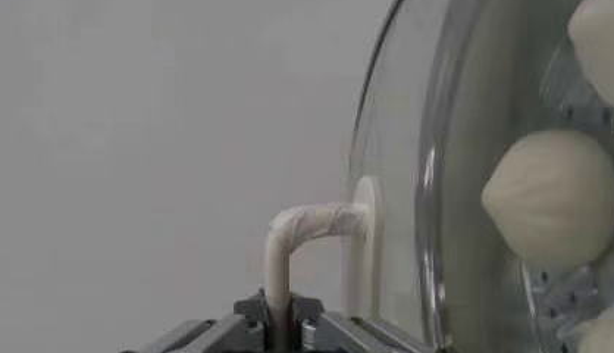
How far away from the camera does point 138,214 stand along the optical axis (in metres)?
0.50

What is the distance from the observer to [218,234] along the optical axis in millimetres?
512

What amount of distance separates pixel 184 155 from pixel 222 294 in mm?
156

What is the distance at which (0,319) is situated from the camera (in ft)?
1.55

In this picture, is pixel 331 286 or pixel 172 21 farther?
pixel 331 286

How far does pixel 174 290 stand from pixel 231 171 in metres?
0.14

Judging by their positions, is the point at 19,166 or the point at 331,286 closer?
the point at 19,166

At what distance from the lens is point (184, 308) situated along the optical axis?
508 mm

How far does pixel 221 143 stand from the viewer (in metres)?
0.51

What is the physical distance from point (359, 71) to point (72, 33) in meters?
0.30

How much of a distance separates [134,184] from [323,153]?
20.4 cm

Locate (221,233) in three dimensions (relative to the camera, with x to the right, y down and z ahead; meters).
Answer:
(-0.093, 0.061, 0.512)

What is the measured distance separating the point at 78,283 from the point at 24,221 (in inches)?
3.37

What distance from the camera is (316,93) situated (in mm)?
524

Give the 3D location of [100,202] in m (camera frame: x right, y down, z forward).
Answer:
(-0.216, 0.027, 0.483)

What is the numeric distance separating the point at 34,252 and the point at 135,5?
275 millimetres

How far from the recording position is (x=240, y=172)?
0.52 meters

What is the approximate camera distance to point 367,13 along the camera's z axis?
0.53 meters

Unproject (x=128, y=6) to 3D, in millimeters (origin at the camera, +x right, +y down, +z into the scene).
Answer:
(-179, -169, 468)

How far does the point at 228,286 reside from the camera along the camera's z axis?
51.4cm
